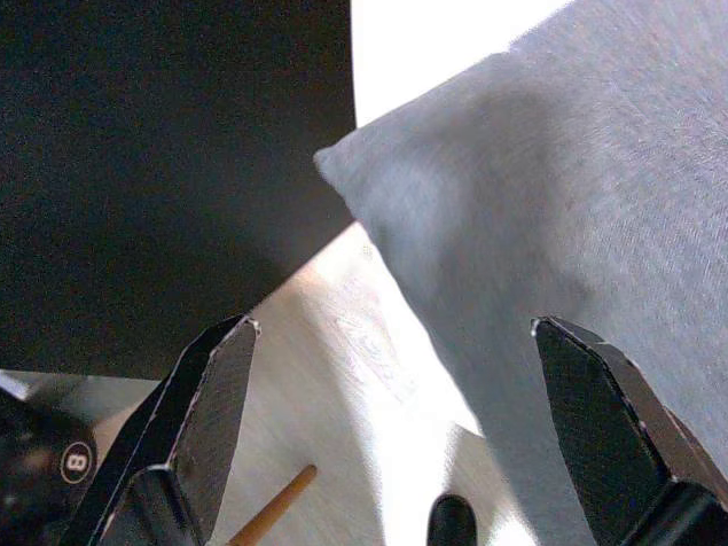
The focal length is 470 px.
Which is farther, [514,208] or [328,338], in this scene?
[328,338]

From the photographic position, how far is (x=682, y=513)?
2.66 inches

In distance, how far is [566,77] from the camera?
23.7cm

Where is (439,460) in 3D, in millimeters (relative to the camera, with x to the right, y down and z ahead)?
(110, 272, 677)

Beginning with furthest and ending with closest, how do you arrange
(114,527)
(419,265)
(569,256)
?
1. (419,265)
2. (569,256)
3. (114,527)

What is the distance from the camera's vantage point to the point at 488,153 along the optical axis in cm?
23.7

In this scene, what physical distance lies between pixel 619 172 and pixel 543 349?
128mm

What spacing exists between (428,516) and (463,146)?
0.595 meters

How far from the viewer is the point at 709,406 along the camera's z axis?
6.92 inches

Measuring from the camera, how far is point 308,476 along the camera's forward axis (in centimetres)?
71.7

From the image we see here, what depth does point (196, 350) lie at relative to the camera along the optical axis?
0.294 ft

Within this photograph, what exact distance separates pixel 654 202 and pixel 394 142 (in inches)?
5.27

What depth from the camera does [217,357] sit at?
8.8 centimetres

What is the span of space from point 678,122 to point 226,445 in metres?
0.239

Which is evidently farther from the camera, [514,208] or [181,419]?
[514,208]

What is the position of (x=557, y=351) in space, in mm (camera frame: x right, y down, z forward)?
(43, 17, 103)

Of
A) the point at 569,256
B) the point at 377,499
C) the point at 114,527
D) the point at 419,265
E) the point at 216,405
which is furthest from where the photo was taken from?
the point at 377,499

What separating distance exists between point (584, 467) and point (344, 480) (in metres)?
0.683

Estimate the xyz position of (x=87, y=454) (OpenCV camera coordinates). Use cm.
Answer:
(-52.2, 34.4, 88.2)

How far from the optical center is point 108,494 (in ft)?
0.210

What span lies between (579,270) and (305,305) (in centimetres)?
63.1

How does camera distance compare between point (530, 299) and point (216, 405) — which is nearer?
point (216, 405)

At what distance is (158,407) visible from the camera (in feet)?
0.250
